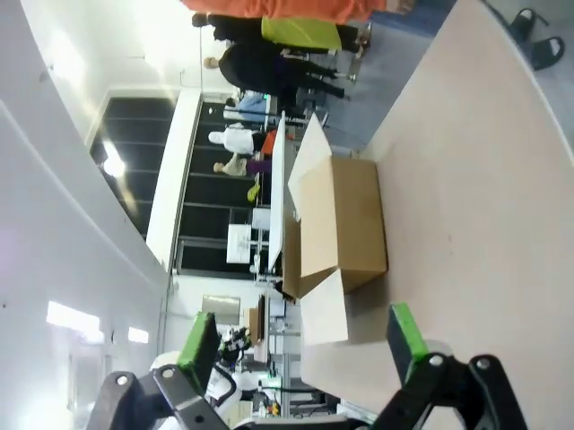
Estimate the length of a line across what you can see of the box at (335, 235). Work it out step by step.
Real size ≈ 37.1 cm
Opposite edges: (335, 157), (335, 340)
Size in pixels = 340 - 157 = 183 px
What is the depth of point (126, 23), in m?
3.615
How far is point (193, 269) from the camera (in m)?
5.429
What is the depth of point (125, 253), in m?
3.652
